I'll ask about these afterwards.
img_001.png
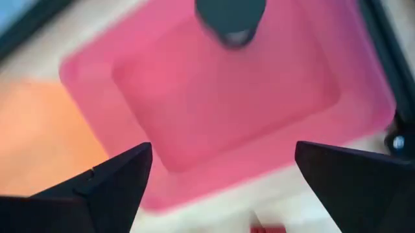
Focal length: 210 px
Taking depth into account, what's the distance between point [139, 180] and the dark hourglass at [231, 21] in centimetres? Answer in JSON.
{"answer_cm": 11}
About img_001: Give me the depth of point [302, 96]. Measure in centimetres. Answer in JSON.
{"answer_cm": 24}
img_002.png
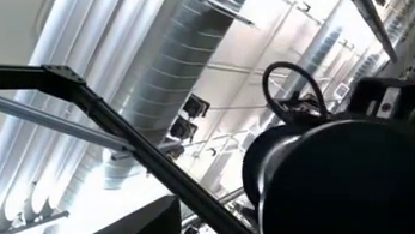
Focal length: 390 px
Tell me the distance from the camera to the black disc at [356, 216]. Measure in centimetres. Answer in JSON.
{"answer_cm": 8}
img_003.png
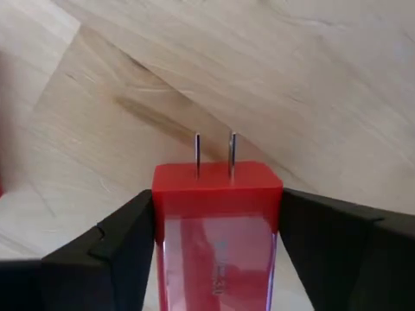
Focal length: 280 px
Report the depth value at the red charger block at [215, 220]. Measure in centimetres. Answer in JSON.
{"answer_cm": 10}
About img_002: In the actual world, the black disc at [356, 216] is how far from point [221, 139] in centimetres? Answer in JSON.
{"answer_cm": 460}
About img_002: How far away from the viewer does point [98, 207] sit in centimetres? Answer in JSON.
{"answer_cm": 328}
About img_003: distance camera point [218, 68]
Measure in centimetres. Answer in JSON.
{"answer_cm": 11}
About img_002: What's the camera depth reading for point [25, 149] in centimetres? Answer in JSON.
{"answer_cm": 254}
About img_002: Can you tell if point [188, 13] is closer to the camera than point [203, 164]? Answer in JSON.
{"answer": true}
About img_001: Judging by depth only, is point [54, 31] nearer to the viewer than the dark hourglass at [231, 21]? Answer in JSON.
{"answer": false}
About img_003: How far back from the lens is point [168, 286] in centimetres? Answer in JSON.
{"answer_cm": 10}
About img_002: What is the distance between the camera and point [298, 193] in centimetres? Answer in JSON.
{"answer_cm": 8}
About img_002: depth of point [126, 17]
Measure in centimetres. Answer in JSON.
{"answer_cm": 249}
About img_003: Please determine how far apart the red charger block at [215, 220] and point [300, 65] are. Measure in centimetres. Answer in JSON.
{"answer_cm": 7}
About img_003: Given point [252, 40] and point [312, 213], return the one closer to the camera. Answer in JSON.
{"answer": "point [312, 213]"}
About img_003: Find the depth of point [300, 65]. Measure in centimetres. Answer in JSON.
{"answer_cm": 11}
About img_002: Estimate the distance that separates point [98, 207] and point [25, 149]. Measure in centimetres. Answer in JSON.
{"answer_cm": 93}
